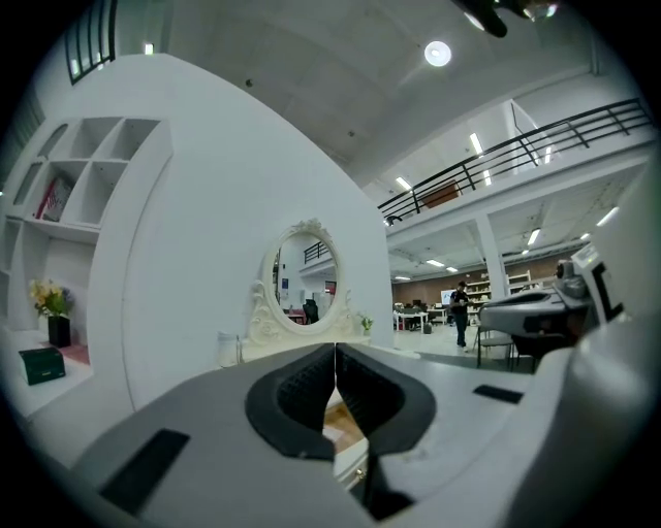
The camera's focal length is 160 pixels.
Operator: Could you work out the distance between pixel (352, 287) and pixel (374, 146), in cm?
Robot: about 510.2 cm
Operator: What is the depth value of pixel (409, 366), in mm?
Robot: about 67 mm
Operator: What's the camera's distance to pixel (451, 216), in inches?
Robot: about 98.6 in
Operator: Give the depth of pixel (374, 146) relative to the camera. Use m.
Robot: about 4.159 m
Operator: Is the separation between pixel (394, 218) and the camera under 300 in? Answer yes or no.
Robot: yes
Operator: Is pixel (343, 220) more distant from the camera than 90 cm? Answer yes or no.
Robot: yes
